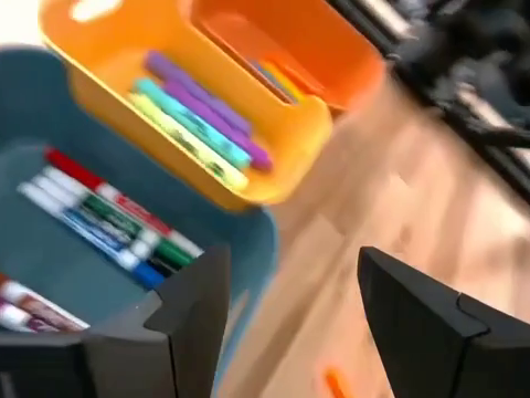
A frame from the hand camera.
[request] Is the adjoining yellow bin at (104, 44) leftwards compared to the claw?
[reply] Yes
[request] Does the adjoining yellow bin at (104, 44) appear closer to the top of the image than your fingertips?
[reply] Yes
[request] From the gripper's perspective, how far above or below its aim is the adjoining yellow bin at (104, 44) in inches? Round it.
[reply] 3 in up
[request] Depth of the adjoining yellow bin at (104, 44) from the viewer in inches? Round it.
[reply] About 12 in
